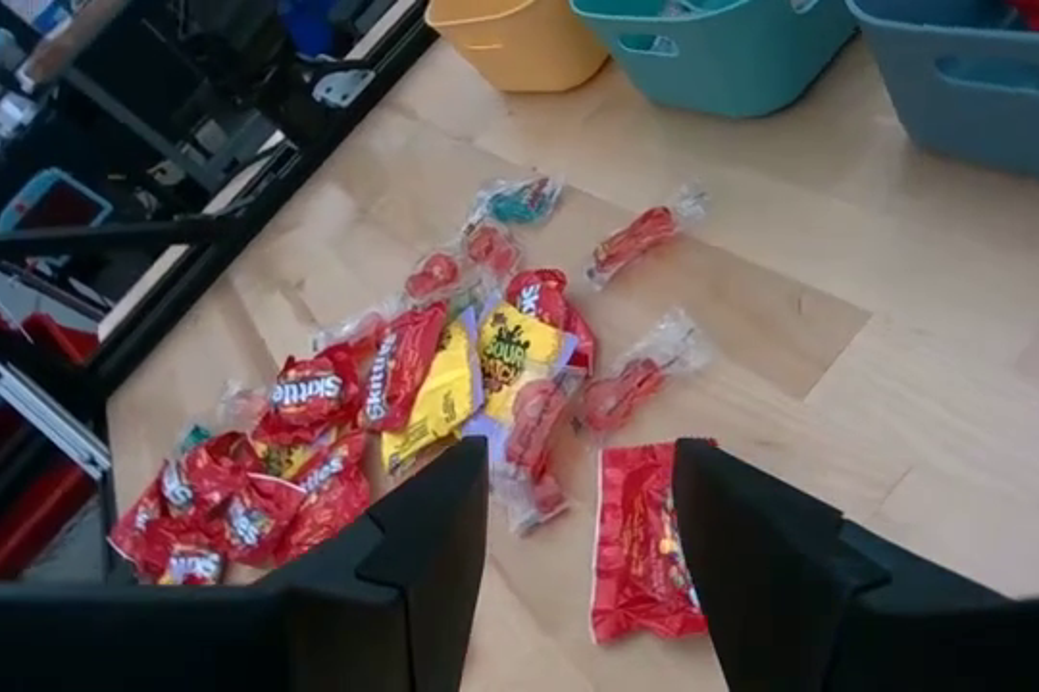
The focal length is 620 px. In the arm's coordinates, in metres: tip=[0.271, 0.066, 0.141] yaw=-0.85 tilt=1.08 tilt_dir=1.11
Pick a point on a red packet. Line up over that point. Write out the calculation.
Red packet: pixel (645, 598)
Going straight down, the gripper lands at: (809, 608)
Offset right in the picture ≈ -0.056 m
Offset up in the picture ≈ 0.009 m
Picture right, in the arm's axes = (cos(yaw), sin(yaw)) = (cos(-0.85), sin(-0.85)) = (0.660, -0.751)
Picture up, in the arm's axes = (-sin(yaw), cos(yaw)) = (0.751, 0.660)
Move = offset right * picture right + offset up * picture up = -0.056 * (0.660, -0.751) + 0.009 * (0.751, 0.660) = (-0.030, 0.048) m
Goal = tip + move = (0.271, 0.066) + (-0.030, 0.048) = (0.241, 0.114) m
Length of the move = sqrt((-0.030)^2 + 0.048^2) = 0.057 m
Lined up to begin with (within 0.02 m)? 0.057 >= 0.02, so no
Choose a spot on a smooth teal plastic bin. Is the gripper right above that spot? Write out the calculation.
Smooth teal plastic bin: pixel (726, 58)
Going straight down, the gripper lands at: (809, 608)
Offset right in the picture ≈ 0.031 m (measured parallel to the ground, though from here the point appears left of the landing spot)
Offset up in the picture ≈ 0.247 m
Picture right, in the arm's axes = (cos(yaw), sin(yaw)) = (cos(-0.85), sin(-0.85)) = (0.660, -0.751)
Picture up, in the arm's axes = (-sin(yaw), cos(yaw)) = (0.751, 0.660)
Move = offset right * picture right + offset up * picture up = 0.031 * (0.660, -0.751) + 0.247 * (0.751, 0.660) = (0.206, 0.140) m
Goal = tip + move = (0.271, 0.066) + (0.206, 0.140) = (0.477, 0.206) m
Length of the move = sqrt(0.206^2 + 0.140^2) = 0.249 m
Lined up (within 0.02 m)? 0.249 >= 0.02, so no
